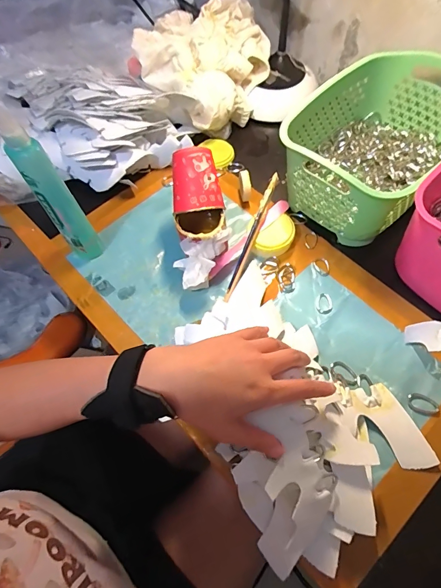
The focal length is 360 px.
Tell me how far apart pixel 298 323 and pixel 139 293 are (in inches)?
8.72

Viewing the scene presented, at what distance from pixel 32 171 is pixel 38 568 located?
1.214 ft

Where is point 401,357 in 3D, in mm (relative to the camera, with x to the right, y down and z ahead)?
(226, 80, 433)

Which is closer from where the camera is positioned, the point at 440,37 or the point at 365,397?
the point at 365,397

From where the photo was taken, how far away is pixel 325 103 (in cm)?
52.7

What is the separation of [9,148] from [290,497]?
0.454 metres

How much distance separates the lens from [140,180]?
2.010 ft

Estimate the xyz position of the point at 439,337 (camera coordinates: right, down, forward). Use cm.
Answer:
(27.7, 5.5, 44.0)

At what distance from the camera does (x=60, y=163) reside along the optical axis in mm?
570

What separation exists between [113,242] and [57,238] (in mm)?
81

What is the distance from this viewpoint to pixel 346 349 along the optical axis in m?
0.442

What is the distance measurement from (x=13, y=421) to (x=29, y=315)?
941 millimetres

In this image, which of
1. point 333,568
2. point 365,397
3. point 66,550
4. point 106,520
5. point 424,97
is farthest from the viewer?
point 424,97

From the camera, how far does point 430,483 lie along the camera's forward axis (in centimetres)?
36.2

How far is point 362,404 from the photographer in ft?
1.309

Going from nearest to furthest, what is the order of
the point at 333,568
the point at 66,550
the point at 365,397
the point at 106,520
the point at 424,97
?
the point at 66,550 < the point at 333,568 < the point at 365,397 < the point at 106,520 < the point at 424,97

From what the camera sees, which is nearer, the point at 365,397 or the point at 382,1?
the point at 365,397

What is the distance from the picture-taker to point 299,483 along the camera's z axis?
12.32 inches

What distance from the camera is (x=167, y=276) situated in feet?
1.688

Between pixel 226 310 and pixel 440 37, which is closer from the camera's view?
pixel 226 310

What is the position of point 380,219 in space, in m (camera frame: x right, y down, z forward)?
(0.207, -0.096, 0.462)

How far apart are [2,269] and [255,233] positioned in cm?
103.0

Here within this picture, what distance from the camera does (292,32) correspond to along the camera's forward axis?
69.3 centimetres
